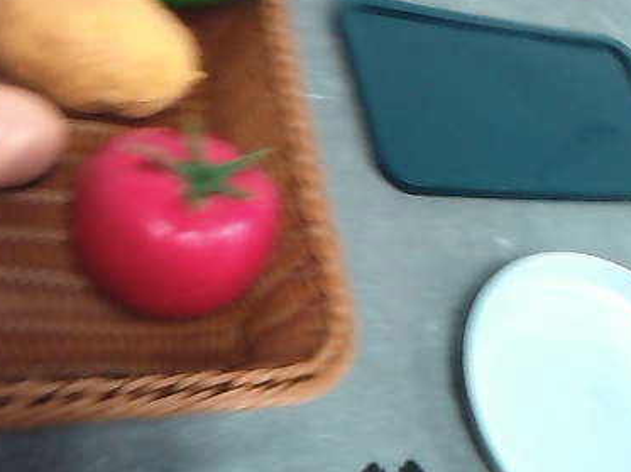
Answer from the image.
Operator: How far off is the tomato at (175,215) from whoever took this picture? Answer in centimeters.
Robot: Roughly 29.4 cm.
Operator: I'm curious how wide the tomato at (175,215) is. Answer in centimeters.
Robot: Roughly 8.1 cm.
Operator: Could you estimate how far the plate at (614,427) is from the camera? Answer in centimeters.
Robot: Roughly 43.4 cm.
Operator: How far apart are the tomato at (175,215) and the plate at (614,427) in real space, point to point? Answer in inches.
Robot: Roughly 10.7 in.
